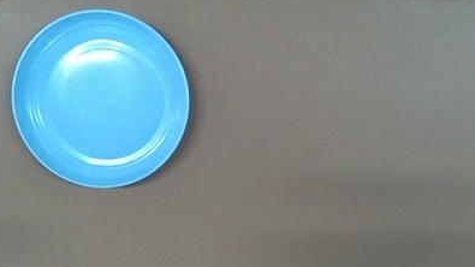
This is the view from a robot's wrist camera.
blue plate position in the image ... x=101, y=98
